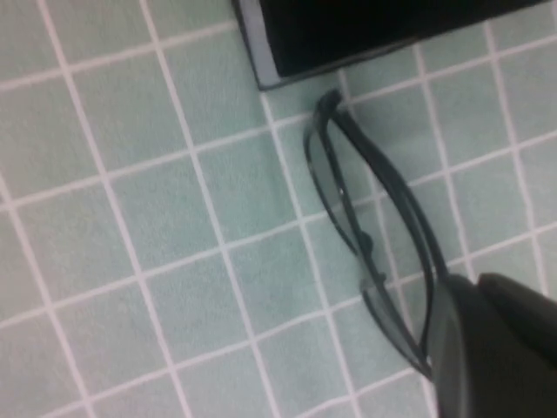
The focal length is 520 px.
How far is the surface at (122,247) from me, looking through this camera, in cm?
Roughly 23.6 centimeters.
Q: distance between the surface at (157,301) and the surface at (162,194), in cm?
Around 5.0 centimeters.
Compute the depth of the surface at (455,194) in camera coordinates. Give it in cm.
Close to 27.2 centimeters.
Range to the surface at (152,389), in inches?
The depth is 9.7 inches.
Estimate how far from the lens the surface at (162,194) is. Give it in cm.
I'd estimate 23.7 centimeters.
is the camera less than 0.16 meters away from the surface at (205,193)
no
